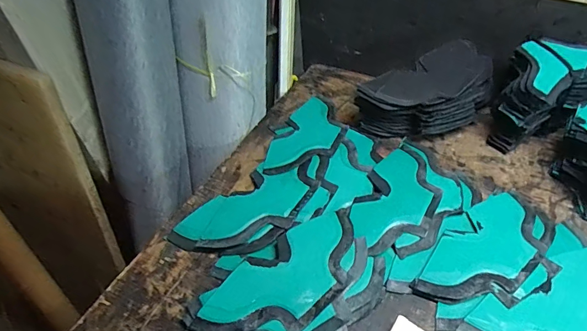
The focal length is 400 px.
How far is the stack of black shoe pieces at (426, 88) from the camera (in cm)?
55.9
